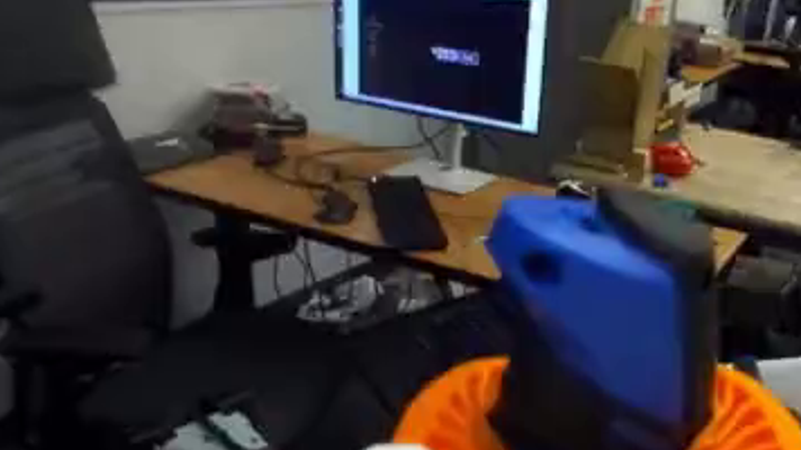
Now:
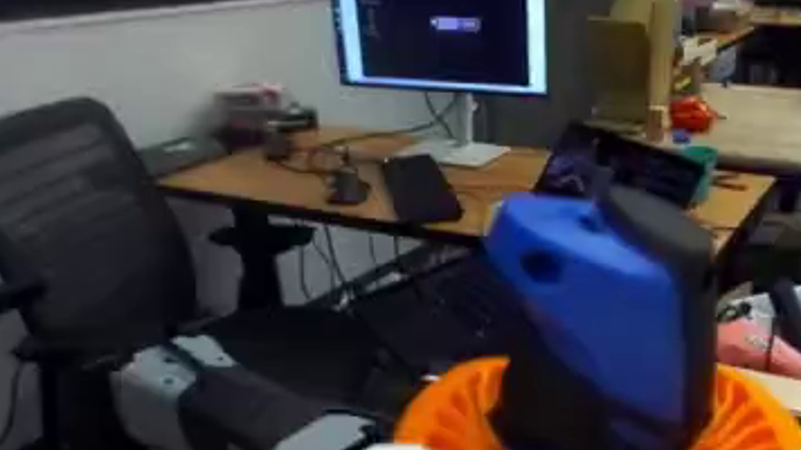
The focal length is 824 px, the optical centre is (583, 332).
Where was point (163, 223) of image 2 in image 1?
[148, 220]
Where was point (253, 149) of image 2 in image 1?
[241, 152]
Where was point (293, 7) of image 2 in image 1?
[293, 11]
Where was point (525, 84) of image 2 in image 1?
[517, 122]
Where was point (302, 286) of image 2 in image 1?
[275, 289]
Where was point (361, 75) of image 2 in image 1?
[356, 92]
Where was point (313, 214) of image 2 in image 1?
[299, 229]
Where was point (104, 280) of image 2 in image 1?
[86, 275]
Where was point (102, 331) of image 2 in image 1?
[84, 331]
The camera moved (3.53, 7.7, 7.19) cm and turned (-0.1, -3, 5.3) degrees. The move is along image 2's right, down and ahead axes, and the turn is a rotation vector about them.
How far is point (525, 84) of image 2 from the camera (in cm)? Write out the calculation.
Same point in image 1: (517, 122)
Lens distortion: small
With the camera's turn undone = (517, 122) rotated by (0.1, 3, -5.3) degrees = (541, 126)
Parallax in y = 126 - 84 = 42 px
Pixels from centre = 126 - 332 = -206 px
Depth = (focal length · move down - pixels from centre · move ahead) / parallax = (824 · 7.7 - (-206) · 7.19) / 42 = (6344.8 - (-1481.14)) / 42 = 7825.94 / 42 = 186.3 cm
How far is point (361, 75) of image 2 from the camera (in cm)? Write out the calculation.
Same point in image 1: (356, 92)
Lens distortion: small
With the camera's turn undone = (356, 92) rotated by (0.1, 3, -5.3) degrees = (381, 113)
Parallax in y = 113 - 75 = 38 px
Pixels from centre = 113 - 332 = -219 px
Depth = (focal length · move down - pixels from centre · move ahead) / parallax = (824 · 7.7 - (-219) · 7.19) / 38 = (6344.8 - (-1574.61)) / 38 = 7919.41 / 38 = 208.4 cm
